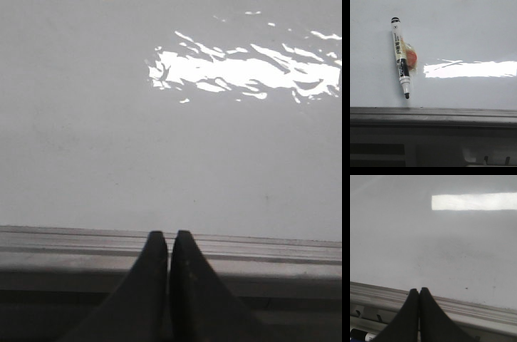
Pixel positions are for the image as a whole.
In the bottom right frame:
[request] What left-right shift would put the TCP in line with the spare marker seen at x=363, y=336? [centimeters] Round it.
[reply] left: 9 centimeters
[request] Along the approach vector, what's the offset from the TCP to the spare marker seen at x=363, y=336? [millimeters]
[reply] around 125 millimeters
